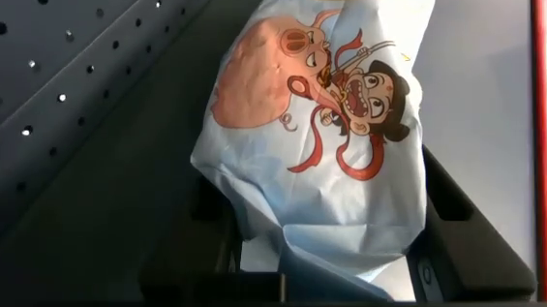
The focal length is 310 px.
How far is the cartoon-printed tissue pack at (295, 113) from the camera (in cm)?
8.8
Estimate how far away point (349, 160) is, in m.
0.083
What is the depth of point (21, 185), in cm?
18.8
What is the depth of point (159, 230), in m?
0.192
